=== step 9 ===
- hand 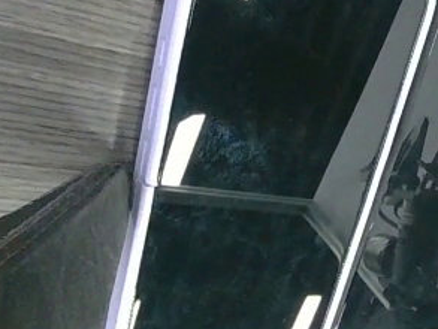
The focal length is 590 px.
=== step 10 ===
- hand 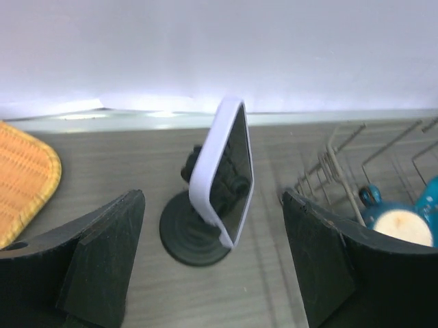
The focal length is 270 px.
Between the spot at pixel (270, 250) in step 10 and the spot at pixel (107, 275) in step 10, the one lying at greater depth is the spot at pixel (270, 250) in step 10.
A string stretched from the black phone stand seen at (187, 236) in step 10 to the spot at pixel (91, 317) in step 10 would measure 279mm.
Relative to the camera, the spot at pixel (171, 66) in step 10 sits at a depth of 396mm.
